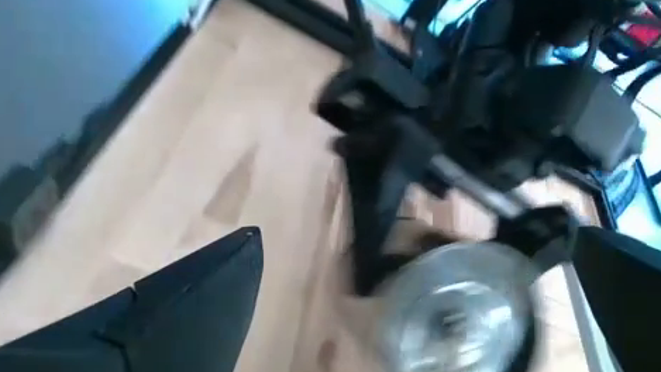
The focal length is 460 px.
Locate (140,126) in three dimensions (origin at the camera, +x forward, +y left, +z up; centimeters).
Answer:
(46.8, 18.4, 5.9)

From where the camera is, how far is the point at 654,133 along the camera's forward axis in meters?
3.397

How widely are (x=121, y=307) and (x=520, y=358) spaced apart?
15.9 cm

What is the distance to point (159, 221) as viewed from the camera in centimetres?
42.2

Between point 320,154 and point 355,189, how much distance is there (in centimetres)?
33.7

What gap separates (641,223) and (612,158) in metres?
2.974

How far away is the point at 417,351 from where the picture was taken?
0.568 feet

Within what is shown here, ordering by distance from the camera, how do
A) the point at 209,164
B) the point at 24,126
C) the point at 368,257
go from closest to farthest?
the point at 368,257, the point at 24,126, the point at 209,164

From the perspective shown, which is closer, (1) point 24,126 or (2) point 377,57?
(2) point 377,57

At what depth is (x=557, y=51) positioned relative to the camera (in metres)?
0.240

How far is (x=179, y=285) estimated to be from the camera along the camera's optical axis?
7.8 centimetres

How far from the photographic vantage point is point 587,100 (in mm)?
189

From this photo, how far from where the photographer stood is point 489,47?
25.2 centimetres

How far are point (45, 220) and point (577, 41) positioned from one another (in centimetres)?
38.7

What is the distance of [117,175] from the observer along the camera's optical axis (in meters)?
0.429

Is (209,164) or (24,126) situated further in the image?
(209,164)

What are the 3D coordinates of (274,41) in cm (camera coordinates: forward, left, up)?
(63.8, 7.6, 20.1)

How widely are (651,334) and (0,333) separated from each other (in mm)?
381

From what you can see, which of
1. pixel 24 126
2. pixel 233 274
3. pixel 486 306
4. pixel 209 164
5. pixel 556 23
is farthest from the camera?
pixel 209 164

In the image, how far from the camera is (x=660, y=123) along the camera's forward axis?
3.562m

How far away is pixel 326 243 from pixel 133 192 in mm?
188

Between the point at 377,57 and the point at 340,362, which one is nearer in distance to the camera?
the point at 377,57

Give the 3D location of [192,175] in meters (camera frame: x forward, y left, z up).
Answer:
(0.463, 0.132, 0.011)
